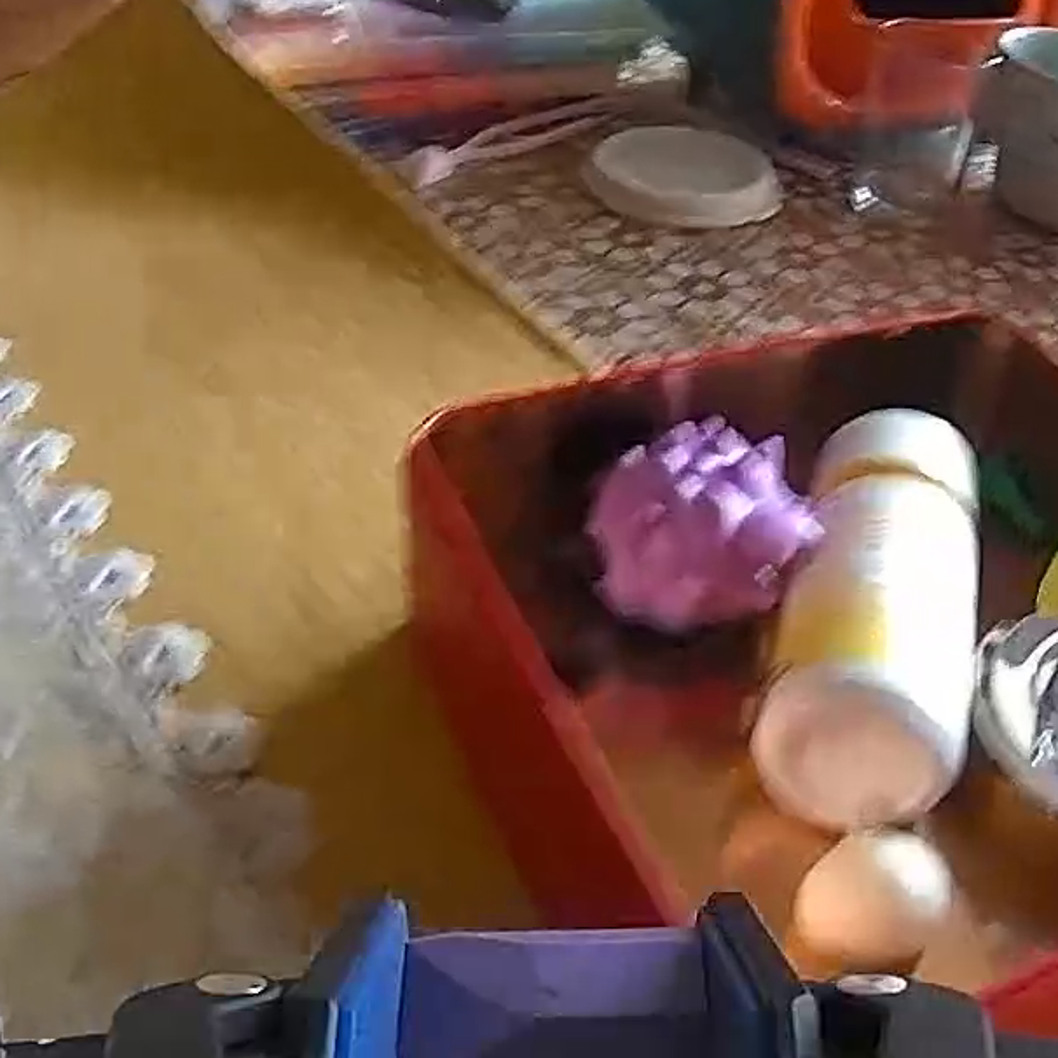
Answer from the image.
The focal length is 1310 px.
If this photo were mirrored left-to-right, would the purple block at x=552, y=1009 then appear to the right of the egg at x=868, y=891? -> yes
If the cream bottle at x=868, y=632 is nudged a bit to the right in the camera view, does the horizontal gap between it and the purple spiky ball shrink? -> no
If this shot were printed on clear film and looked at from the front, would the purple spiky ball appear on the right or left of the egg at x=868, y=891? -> left
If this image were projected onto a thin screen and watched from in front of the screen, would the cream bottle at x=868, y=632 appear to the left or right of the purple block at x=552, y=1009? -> right
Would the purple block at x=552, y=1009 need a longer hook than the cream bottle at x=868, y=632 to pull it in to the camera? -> no
